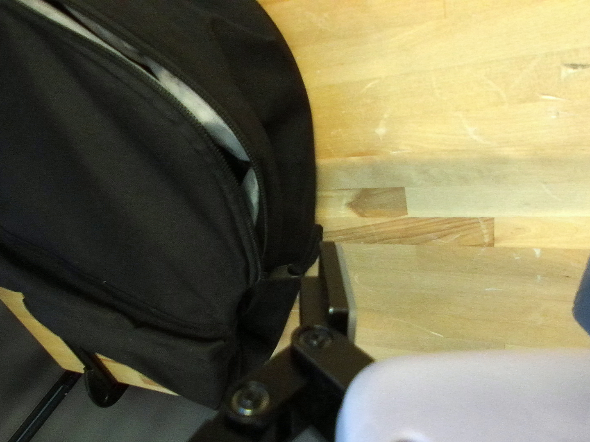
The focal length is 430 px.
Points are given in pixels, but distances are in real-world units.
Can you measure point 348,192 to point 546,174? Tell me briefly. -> About 135 millimetres, straight-line.
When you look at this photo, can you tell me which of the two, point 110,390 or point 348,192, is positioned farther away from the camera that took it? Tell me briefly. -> point 110,390
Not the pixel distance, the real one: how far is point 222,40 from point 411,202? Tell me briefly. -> Approximately 180 millimetres.
